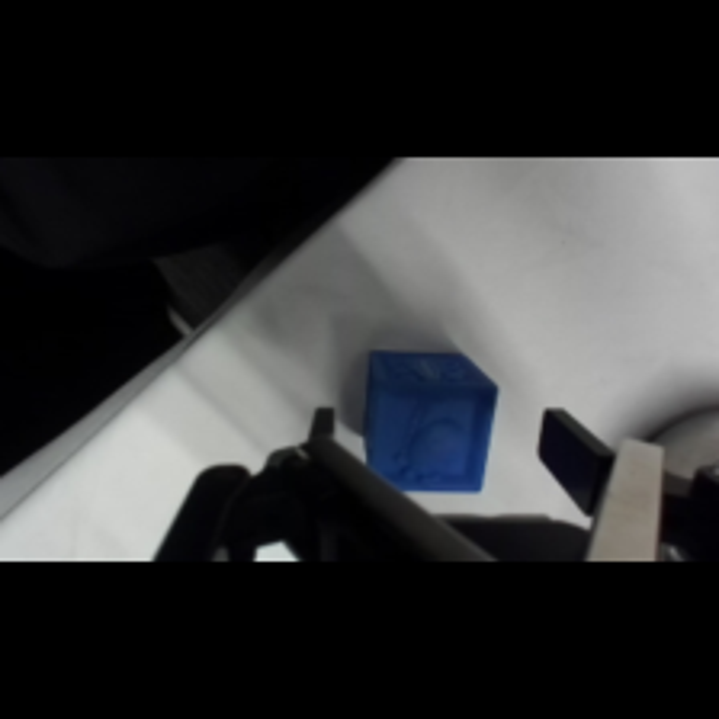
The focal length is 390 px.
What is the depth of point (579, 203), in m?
0.20
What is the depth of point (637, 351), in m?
0.22
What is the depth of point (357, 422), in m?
0.23
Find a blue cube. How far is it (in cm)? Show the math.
Pixel: (431, 418)
Edge pixels: (367, 423), (489, 423)
Size in the image = 489 − 367 = 122 px
Physical size ≈ 5.6 cm
Depth = focal length × physical size ÷ size in the image = 390 × 5.6 ÷ 122 = 17.9 cm
